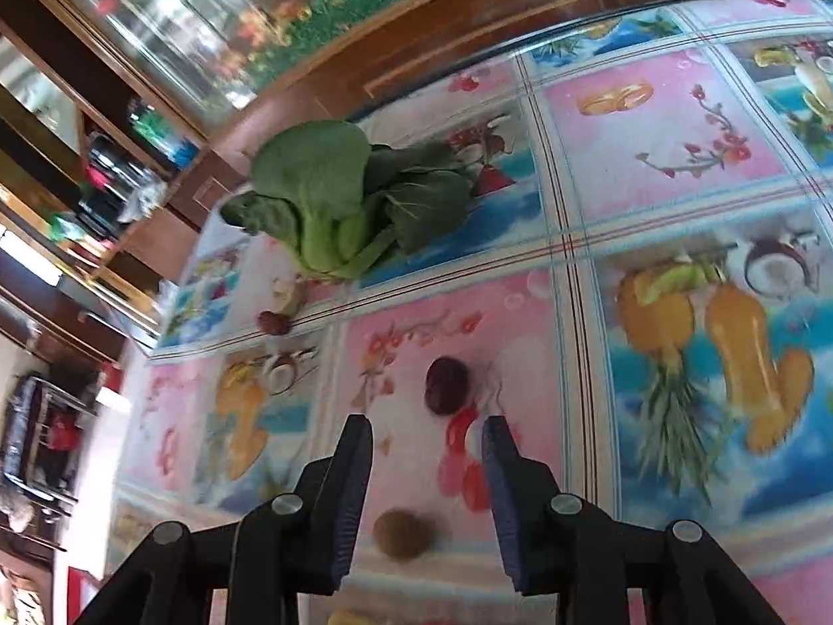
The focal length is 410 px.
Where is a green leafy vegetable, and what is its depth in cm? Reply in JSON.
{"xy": [338, 203], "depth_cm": 21.4}
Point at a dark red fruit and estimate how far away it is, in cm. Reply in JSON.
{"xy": [446, 386], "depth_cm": 17.2}
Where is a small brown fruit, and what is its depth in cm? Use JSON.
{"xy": [403, 531], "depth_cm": 14.4}
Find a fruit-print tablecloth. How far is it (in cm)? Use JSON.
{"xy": [732, 303], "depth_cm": 13.2}
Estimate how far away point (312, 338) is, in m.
0.26
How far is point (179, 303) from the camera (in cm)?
40.5
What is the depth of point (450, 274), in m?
0.22
